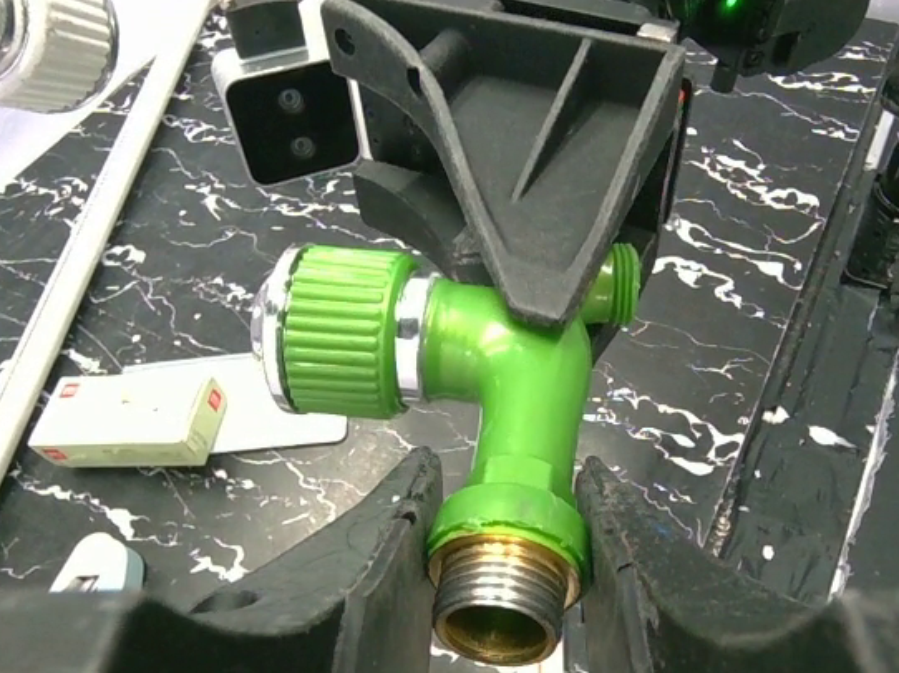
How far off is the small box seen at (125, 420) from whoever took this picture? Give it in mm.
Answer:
455 mm
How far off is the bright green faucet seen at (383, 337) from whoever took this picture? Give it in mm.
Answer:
141 mm
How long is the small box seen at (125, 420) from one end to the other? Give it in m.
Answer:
0.118 m
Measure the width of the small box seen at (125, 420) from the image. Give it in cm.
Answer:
6.0 cm
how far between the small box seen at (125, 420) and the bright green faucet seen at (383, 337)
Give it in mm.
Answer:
388 mm
